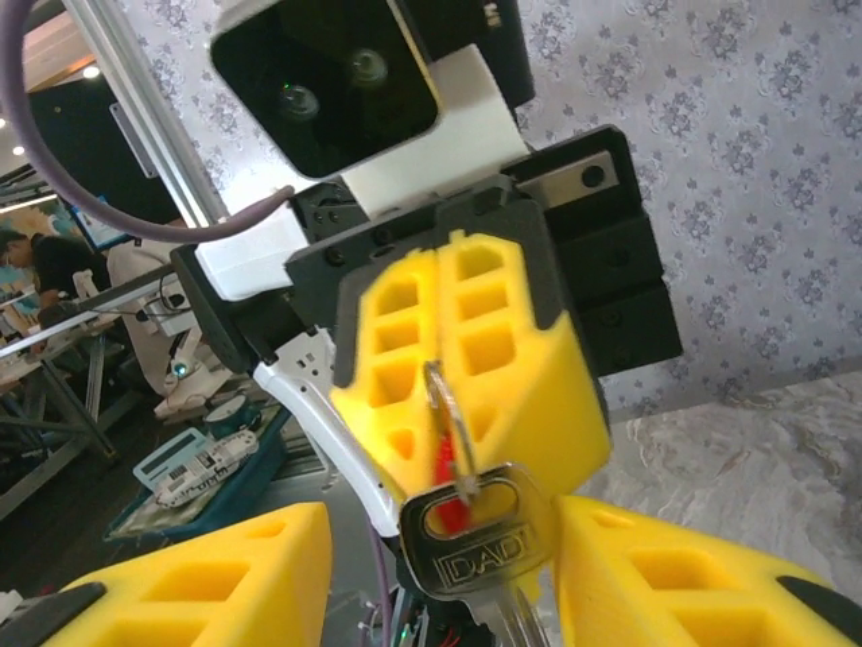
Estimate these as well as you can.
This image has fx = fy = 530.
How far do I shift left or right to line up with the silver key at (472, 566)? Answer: 0.5 cm to the right
